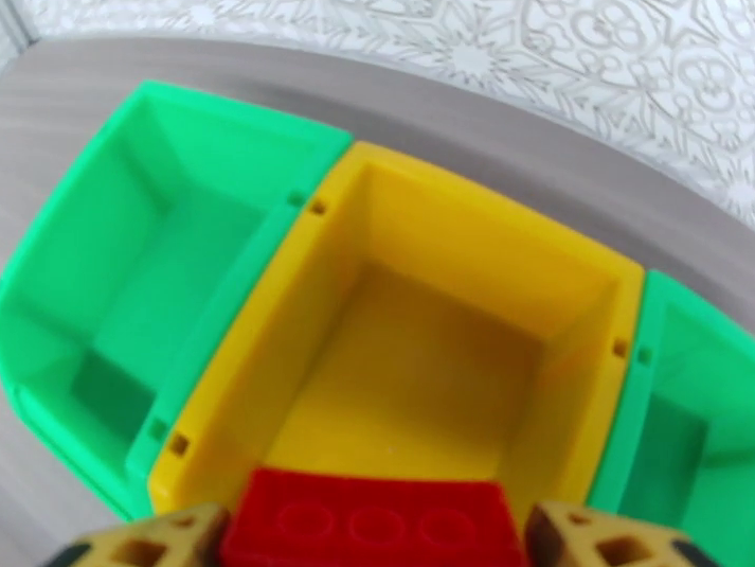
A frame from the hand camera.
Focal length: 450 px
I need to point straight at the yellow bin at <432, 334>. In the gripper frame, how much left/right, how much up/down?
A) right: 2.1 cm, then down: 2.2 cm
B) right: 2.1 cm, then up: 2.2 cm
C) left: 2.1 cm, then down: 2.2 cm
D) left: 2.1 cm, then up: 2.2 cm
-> A
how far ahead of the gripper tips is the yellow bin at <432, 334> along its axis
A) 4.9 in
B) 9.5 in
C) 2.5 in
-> A
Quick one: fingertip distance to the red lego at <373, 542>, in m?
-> 0.019 m.
